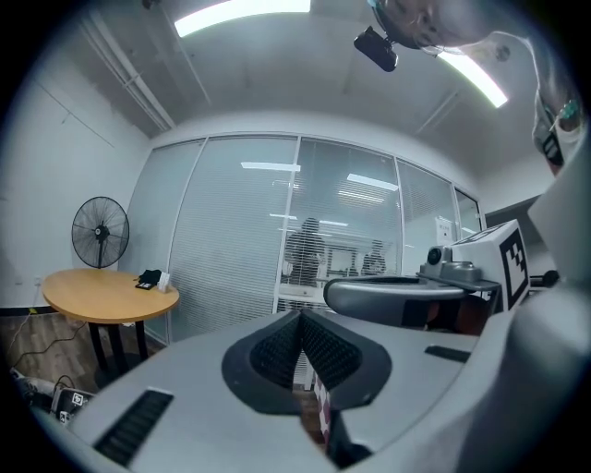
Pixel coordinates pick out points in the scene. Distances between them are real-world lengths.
> Can you measure pixel 211,245 to pixel 367,168?
1.617 meters
> More than 2 meters between the camera and pixel 186,182? Write 1 for yes and 0 for no.
0
> What distance separates pixel 428,230 from pixel 186,182?
2.555 meters
> What is the direct line distance between pixel 296,217 and pixel 241,142?
1.040 meters
> Estimate depth: pixel 428,230.
1.137 meters
> How far is pixel 367,168 from where the picture was taken?
1.220 meters
